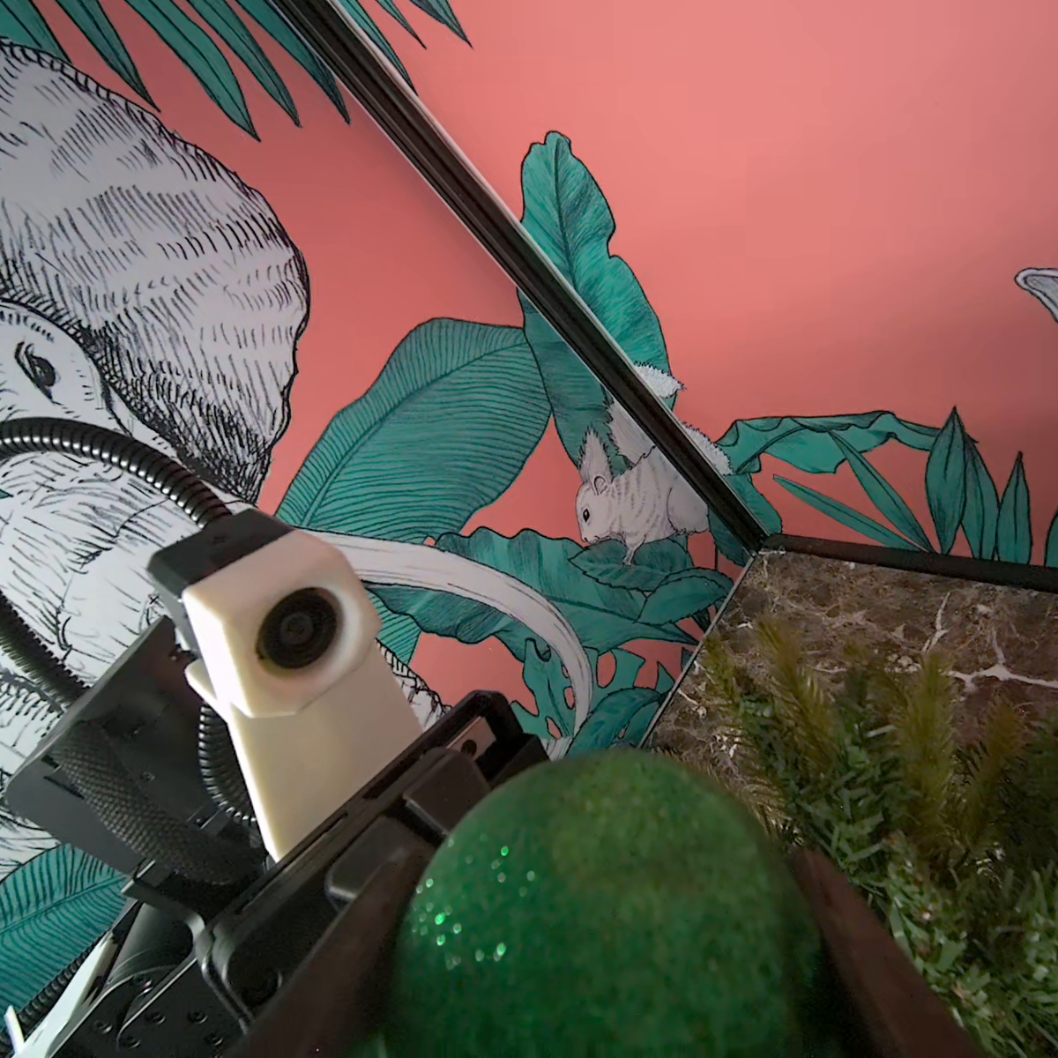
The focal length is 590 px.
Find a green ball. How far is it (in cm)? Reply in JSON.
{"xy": [613, 927], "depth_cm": 6.6}
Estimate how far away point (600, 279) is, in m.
0.665
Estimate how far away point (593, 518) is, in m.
0.793
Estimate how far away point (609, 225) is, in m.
0.592
